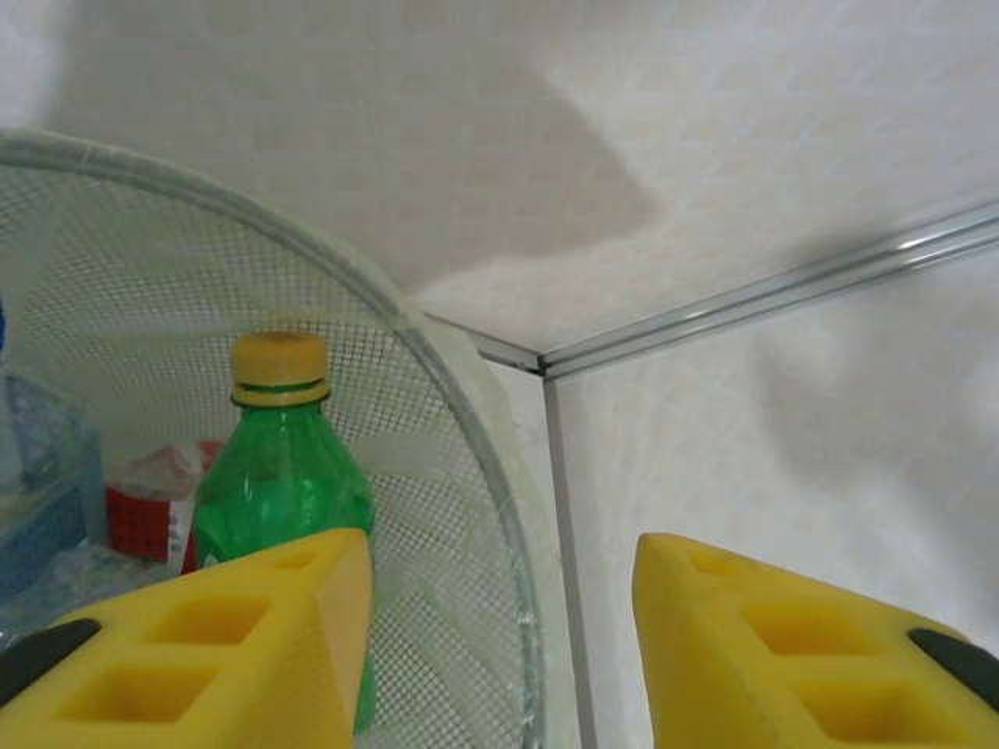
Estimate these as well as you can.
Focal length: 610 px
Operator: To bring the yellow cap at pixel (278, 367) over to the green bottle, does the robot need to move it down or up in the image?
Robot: down
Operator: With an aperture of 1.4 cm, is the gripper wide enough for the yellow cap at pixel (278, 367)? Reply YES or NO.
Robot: NO
